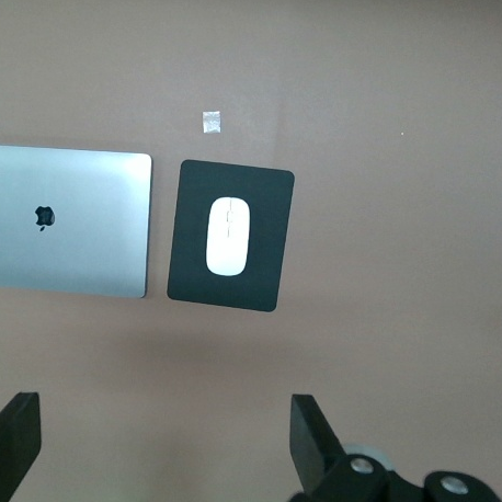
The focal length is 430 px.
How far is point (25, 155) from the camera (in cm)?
61.5
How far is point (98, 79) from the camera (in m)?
0.604
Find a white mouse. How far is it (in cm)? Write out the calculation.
Pixel: (229, 214)
Edges: (225, 275), (230, 198)
Apparent size = √((230 - 225)² + (275 - 198)²) = 77 px
Real size ≈ 11.4 cm
Depth = focal length × real size / apparent size = 430 × 11.4 / 77 = 63.7 cm
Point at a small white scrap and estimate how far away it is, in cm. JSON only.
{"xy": [209, 117], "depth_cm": 60.0}
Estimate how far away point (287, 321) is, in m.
0.632
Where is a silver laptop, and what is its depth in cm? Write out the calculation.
Pixel: (44, 217)
Edges: (43, 288), (51, 149)
Apparent size = √((51 - 43)² + (288 - 149)²) = 139 px
Real size ≈ 20.7 cm
Depth = focal length × real size / apparent size = 430 × 20.7 / 139 = 64.0 cm
